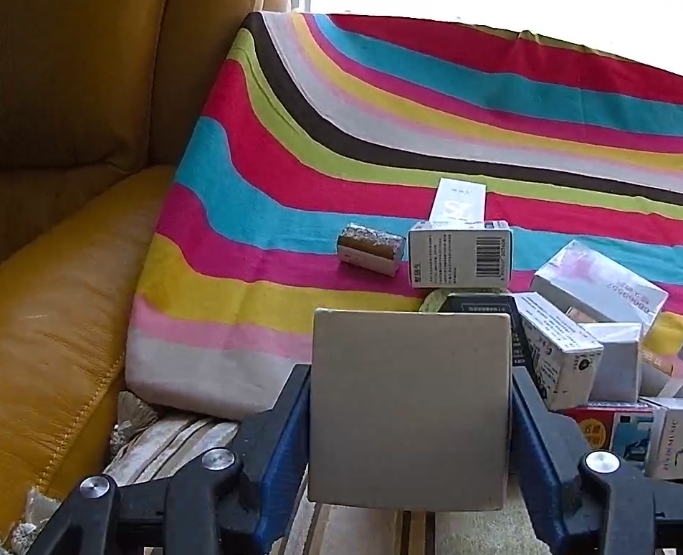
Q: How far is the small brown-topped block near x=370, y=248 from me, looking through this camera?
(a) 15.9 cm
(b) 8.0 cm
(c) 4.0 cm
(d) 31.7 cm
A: d
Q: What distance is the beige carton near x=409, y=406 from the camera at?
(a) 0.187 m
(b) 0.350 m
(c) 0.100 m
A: c
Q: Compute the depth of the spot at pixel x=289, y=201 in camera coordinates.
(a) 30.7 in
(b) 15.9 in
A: b
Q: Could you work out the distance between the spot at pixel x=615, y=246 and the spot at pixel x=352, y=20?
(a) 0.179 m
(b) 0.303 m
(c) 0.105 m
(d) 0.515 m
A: d
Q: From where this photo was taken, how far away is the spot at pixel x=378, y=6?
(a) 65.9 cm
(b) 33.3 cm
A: a
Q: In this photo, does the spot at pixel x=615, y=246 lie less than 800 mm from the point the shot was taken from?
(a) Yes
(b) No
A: a
